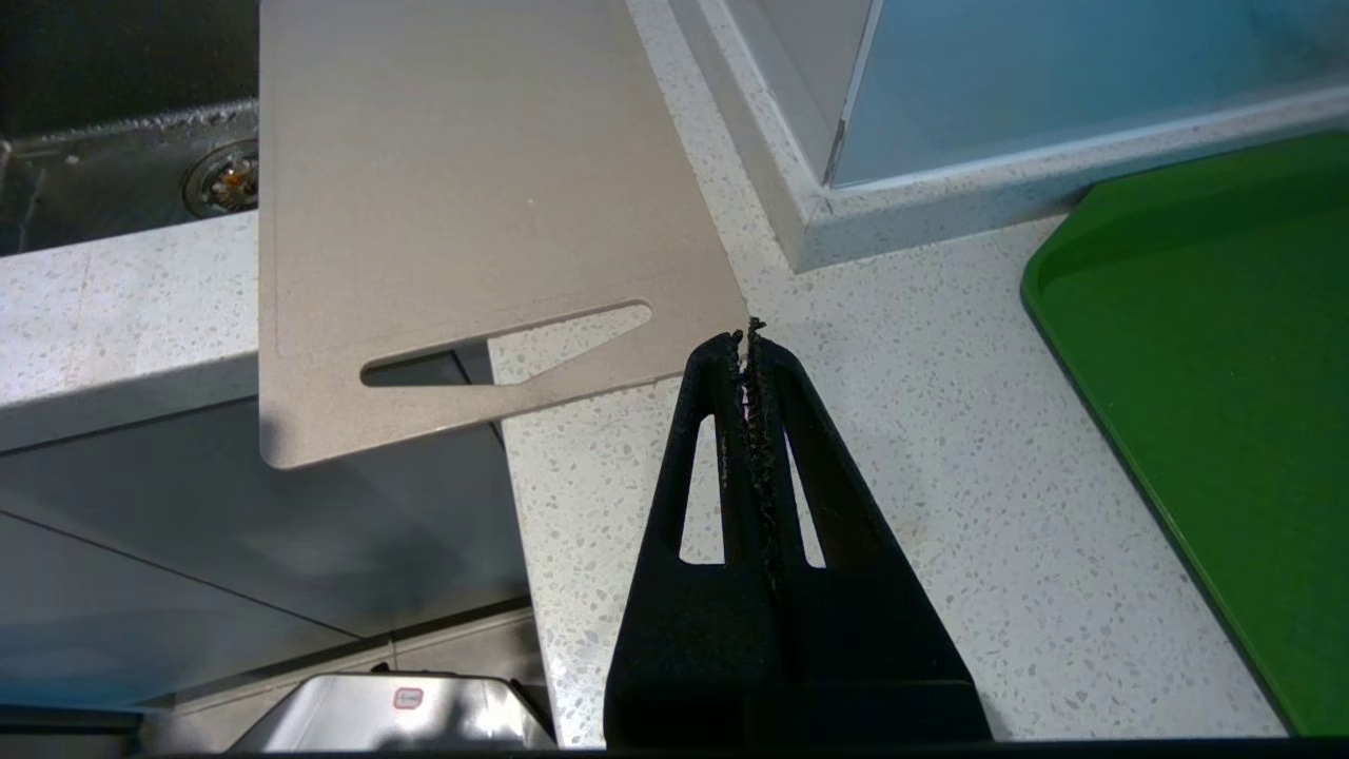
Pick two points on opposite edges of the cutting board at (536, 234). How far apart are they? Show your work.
Actual size: about 26.2 cm
Opposite edges: (260, 234), (717, 234)
Size in pixels = 717 - 260 = 457 px
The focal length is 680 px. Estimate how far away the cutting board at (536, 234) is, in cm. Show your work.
Distance from the camera = focal length * actual size / size in pixels = 680 * 26.2 / 457 = 39.0 cm
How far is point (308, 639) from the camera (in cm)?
97.0
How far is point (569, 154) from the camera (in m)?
0.41
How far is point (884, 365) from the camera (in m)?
0.35
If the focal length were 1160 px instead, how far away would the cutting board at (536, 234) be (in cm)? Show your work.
Distance from the camera = focal length * actual size / size in pixels = 1160 * 26.2 / 457 = 66.5 cm
